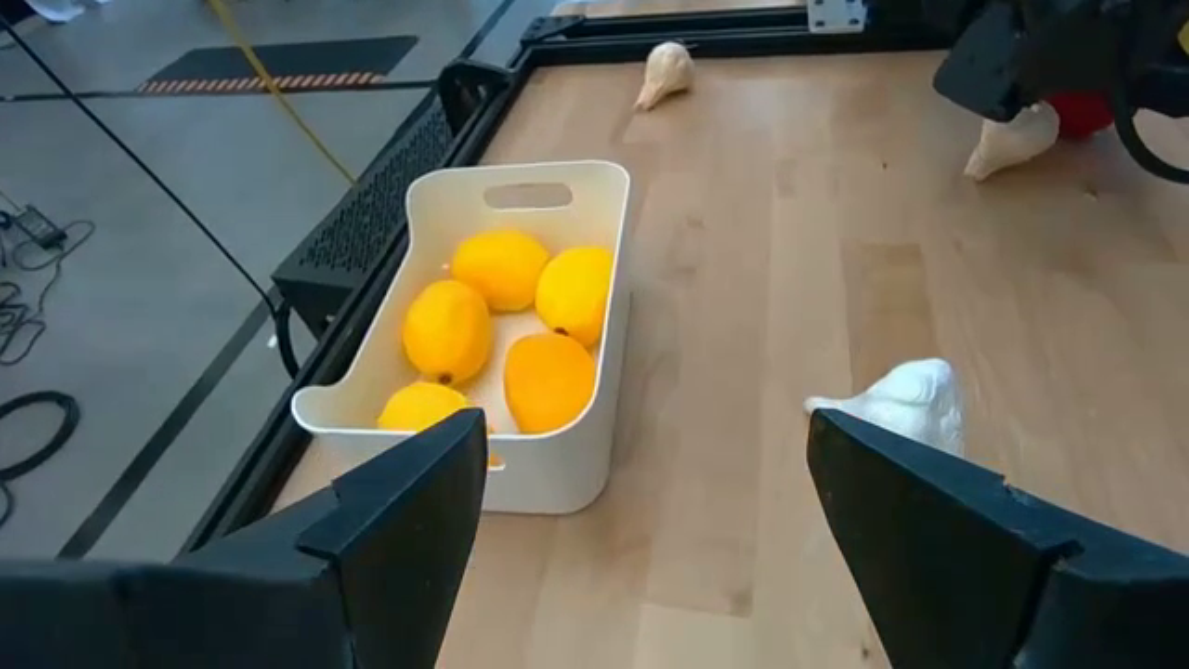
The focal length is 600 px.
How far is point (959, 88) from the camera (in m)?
0.364
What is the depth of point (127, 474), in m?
1.429
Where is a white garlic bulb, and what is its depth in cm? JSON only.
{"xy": [1013, 140], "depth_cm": 40.7}
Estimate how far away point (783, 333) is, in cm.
35.7
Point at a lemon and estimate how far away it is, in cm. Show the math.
Pixel: (448, 318)
Edges: (402, 332), (491, 332)
Apparent span = 491 - 402 = 89 px
Physical span ~ 5.0 cm
Depth = focal length * physical span / apparent span = 600 * 5.0 / 89 = 33.7 cm
